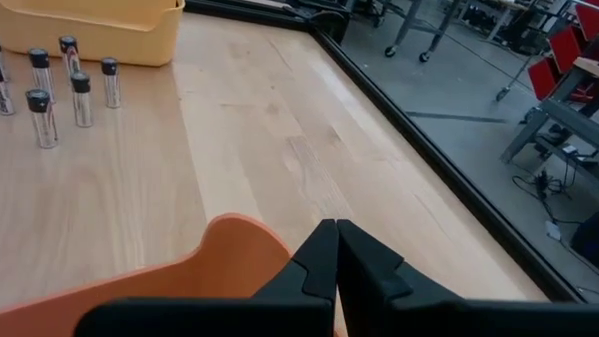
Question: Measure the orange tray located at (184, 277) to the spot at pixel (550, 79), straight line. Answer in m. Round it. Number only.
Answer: 3.44

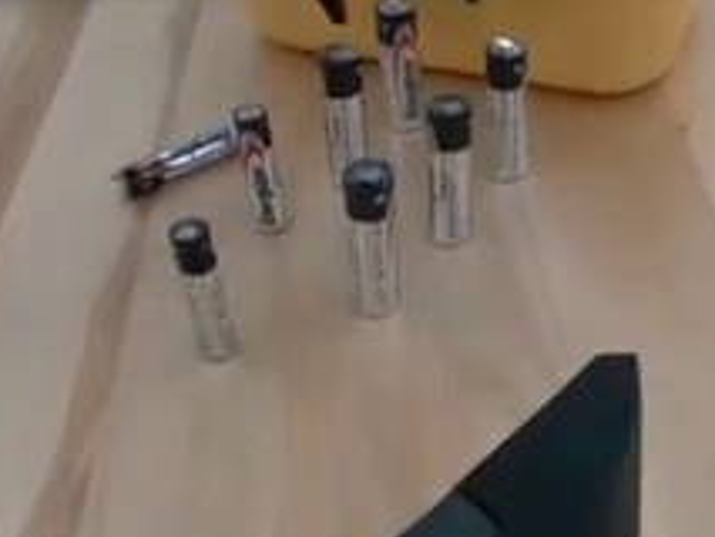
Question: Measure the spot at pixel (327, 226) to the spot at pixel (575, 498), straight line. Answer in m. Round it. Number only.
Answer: 0.29

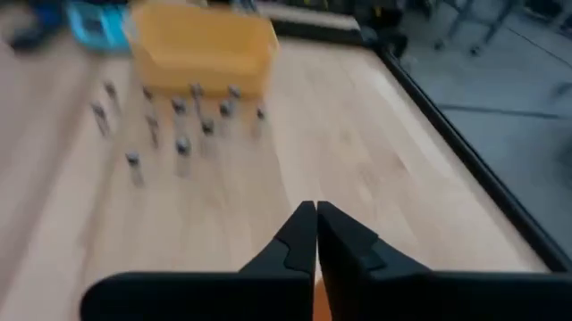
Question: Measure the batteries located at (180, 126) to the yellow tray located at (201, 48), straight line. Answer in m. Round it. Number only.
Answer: 0.19

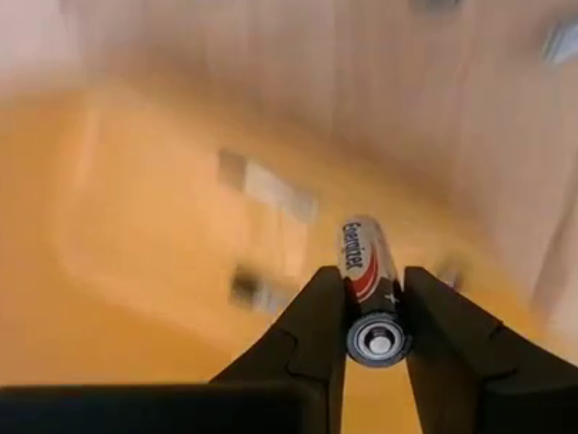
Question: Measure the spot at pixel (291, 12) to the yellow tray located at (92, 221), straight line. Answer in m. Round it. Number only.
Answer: 0.13

